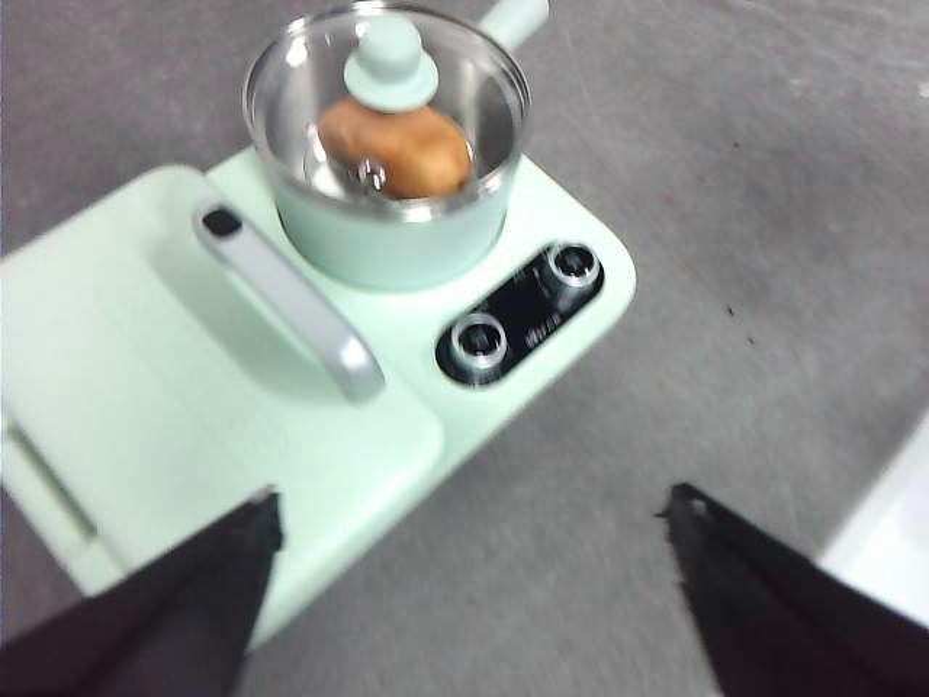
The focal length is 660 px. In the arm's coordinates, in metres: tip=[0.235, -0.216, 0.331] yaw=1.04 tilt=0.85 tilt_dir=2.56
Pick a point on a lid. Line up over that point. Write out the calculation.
Lid: at (386, 90)
Going straight down, the gripper lands at: (450, 641)
Gap right in the image ≈ -0.041 m
Gap up in the image ≈ 0.257 m
Image right, in the arm's axes = (cos(yaw), sin(yaw)) = (cos(1.04), sin(1.04)) = (0.506, 0.862)
Image up, in the arm's axes = (-sin(yaw), cos(yaw)) = (-0.862, 0.506)
Move = gap right × image right + gap up × image up = -0.041 × (0.506, 0.862) + 0.257 × (-0.862, 0.506) = (-0.242, 0.095) m
New position = tip + move = (0.235, -0.216) + (-0.242, 0.095) = (-0.007, -0.121) m
Length of the move = √((-0.242)² + 0.095²) = 0.260 m
Lined up before the move (within 0.02 m)? 0.260 ≥ 0.02, so no
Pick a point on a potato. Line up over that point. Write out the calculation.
Potato: at (395, 148)
Going straight down, the gripper lands at: (450, 641)
Gap right in the image ≈ -0.038 m
Gap up in the image ≈ 0.246 m
Image right, in the arm's axes = (cos(yaw), sin(yaw)) = (cos(1.04), sin(1.04)) = (0.506, 0.862)
Image up, in the arm's axes = (-sin(yaw), cos(yaw)) = (-0.862, 0.506)
Move = gap right × image right + gap up × image up = -0.038 × (0.506, 0.862) + 0.246 × (-0.862, 0.506) = (-0.231, 0.092) m
New position = tip + move = (0.235, -0.216) + (-0.231, 0.092) = (0.004, -0.124) m
Length of the move = √((-0.231)² + 0.092²) = 0.249 m
Lined up before the move (within 0.02 m)? 0.249 ≥ 0.02, so no
